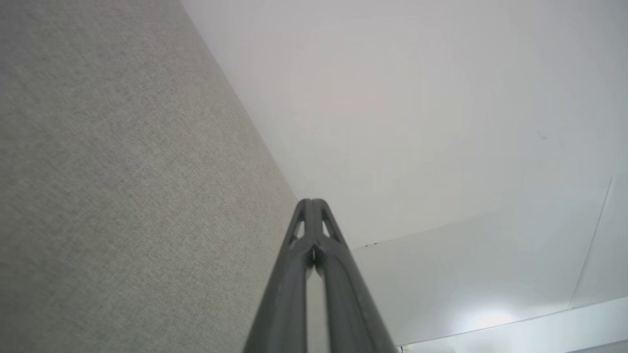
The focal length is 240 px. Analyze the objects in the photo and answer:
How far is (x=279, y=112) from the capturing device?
0.644 m

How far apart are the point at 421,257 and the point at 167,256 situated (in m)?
0.894

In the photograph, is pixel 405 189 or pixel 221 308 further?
pixel 405 189

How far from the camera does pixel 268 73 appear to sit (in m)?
0.593

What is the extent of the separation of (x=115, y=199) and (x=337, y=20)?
20.71 inches

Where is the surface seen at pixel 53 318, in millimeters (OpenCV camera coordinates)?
(-137, 80, 118)

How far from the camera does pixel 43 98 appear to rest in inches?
5.66

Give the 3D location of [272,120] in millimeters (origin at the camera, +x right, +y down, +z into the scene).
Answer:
(-112, -128, 657)

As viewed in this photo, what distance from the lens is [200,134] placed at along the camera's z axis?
279mm

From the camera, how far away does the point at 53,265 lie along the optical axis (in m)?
0.125

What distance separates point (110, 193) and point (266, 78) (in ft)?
1.626

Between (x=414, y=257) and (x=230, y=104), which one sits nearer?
(x=230, y=104)

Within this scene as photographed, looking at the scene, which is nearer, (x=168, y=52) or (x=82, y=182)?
(x=82, y=182)

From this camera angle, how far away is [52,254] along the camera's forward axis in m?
0.125

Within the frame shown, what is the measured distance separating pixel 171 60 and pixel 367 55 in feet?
1.366

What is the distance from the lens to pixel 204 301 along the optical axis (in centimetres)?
20.6

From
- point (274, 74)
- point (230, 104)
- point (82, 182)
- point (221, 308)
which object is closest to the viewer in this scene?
point (82, 182)

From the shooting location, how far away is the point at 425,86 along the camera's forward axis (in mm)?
569

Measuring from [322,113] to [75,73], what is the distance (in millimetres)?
518

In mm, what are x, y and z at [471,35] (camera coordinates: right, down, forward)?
(318, -268, 483)

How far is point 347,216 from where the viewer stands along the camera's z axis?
2.739 ft

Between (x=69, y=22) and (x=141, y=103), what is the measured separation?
0.075 m

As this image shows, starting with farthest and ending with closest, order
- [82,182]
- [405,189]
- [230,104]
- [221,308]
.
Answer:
[405,189], [230,104], [221,308], [82,182]
